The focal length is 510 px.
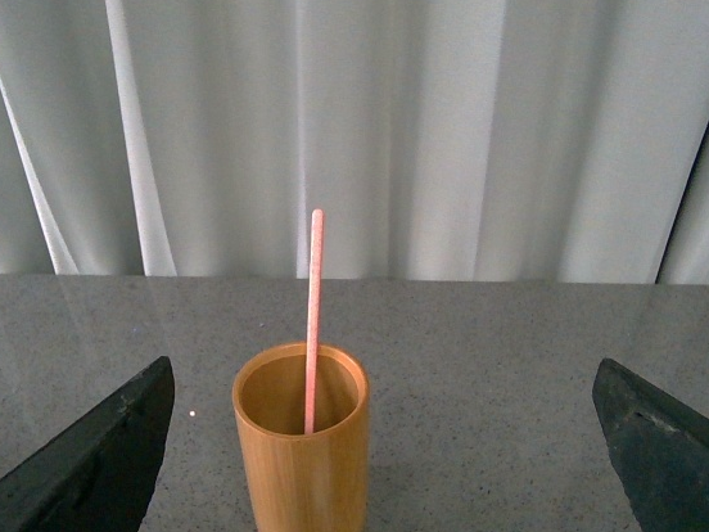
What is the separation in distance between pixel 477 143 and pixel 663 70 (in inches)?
7.83

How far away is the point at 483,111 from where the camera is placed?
0.545 meters

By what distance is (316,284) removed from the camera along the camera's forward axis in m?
0.335

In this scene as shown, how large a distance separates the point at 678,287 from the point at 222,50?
0.621 meters

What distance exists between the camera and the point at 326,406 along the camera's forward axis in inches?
14.08

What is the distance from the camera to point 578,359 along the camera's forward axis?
53.9cm

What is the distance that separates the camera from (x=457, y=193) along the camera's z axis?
1.977 feet

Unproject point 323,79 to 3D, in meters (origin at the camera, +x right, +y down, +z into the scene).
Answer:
(-0.033, -0.196, 0.530)

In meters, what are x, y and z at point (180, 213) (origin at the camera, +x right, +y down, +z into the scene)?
(-0.214, -0.064, 0.619)

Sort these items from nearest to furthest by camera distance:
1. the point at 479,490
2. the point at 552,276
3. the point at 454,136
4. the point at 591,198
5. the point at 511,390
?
the point at 479,490 < the point at 511,390 < the point at 454,136 < the point at 591,198 < the point at 552,276

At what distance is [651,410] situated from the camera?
8.5 centimetres

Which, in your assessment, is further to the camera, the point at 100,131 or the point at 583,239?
the point at 583,239

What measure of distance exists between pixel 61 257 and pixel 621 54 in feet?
2.323

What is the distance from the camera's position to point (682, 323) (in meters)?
0.595

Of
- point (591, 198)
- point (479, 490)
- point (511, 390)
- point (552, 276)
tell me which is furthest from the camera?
point (552, 276)

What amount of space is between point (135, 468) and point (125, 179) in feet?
2.027

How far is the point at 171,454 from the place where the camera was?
1.404ft

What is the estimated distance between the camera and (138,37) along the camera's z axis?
49.3cm

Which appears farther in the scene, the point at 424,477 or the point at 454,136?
the point at 454,136

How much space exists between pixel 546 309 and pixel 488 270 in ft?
0.283

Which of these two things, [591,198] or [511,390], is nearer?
[511,390]

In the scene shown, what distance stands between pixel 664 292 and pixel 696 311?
45 millimetres

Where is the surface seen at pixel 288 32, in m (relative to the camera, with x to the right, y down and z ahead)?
(-0.070, -0.245, 0.527)
